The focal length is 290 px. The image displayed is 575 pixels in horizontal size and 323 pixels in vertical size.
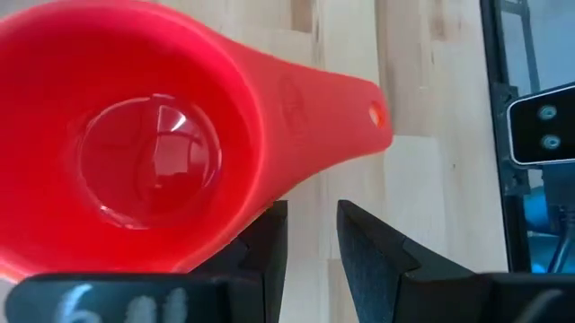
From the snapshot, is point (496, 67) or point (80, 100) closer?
point (80, 100)

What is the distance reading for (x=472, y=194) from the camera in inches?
7.59

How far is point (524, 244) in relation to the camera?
20.0cm

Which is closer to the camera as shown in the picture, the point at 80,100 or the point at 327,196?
the point at 80,100

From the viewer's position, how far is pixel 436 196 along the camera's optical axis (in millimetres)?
183

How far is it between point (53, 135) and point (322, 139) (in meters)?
0.090

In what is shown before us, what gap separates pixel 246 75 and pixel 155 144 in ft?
0.209

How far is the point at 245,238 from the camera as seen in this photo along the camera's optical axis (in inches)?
2.89

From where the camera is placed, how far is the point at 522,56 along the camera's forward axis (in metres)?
0.222

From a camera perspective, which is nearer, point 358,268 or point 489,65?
point 358,268

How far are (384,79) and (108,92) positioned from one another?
14.9cm

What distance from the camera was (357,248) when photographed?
0.276ft

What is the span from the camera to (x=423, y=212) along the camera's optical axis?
17.8cm

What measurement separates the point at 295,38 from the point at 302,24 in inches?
0.41

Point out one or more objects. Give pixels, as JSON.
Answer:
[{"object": "handle", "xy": [341, 100]}]

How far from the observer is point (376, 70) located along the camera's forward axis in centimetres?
18.0

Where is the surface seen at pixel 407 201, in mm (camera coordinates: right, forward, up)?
(71, 175, -23)

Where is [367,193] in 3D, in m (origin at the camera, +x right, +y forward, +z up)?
(0.045, 0.166, -0.017)
